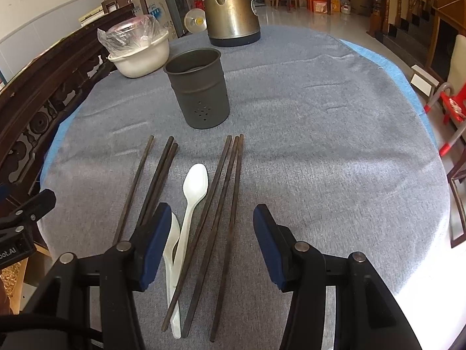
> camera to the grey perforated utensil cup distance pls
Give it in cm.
24.6 centimetres
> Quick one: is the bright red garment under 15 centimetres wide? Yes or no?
no bright red garment in this image
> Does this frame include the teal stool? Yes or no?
no
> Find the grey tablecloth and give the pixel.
(x=323, y=135)
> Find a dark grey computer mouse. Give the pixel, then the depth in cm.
no dark grey computer mouse in view
